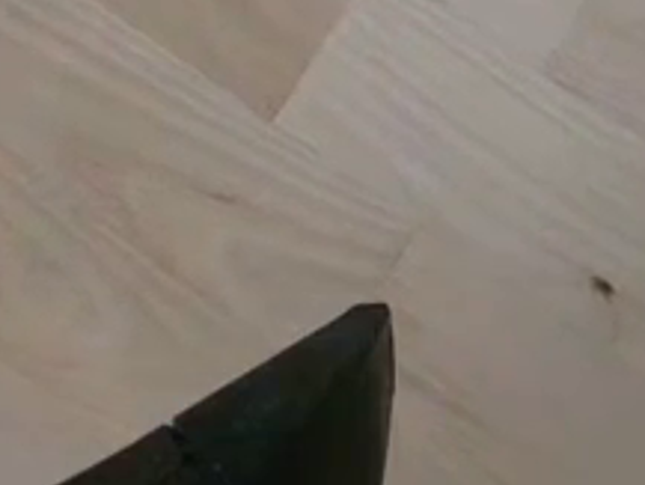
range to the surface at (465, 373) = 23.6 centimeters
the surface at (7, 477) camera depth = 27.9 centimeters
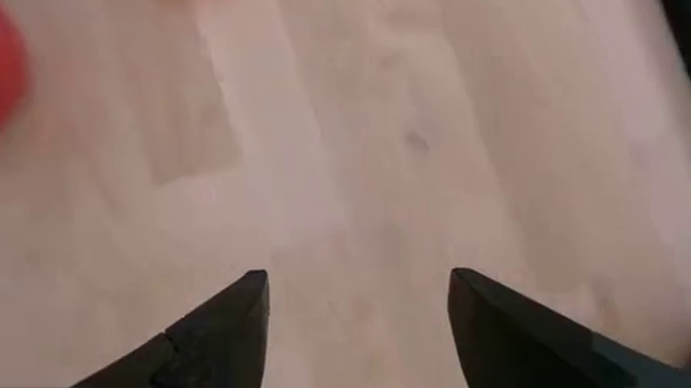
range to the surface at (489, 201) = 30.1 centimeters
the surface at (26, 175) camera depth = 23.9 centimeters
